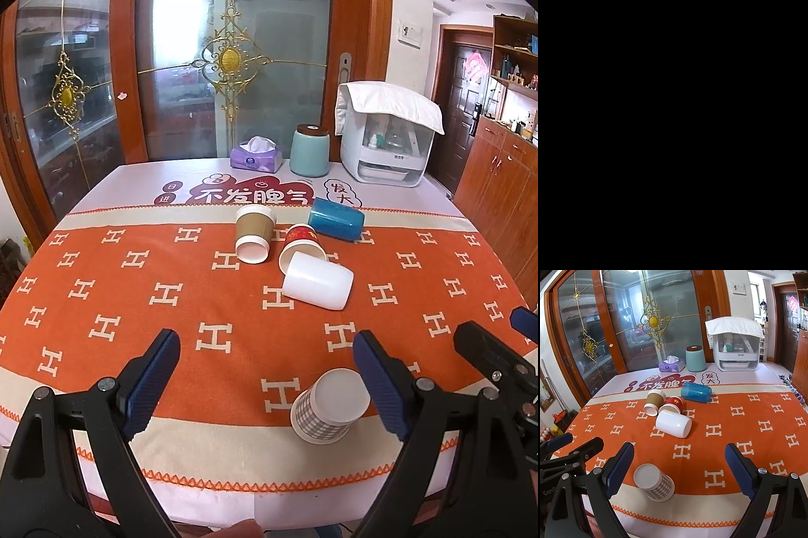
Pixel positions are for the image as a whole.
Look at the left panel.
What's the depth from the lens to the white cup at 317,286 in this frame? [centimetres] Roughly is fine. Approx. 34 cm.
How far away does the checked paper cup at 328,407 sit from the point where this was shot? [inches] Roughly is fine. Approx. 8 in.
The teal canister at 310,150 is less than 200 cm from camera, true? Yes.
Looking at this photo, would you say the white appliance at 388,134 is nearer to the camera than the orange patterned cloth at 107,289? No.
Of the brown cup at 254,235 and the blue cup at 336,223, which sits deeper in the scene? The blue cup.
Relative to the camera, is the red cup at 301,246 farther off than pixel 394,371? Yes.
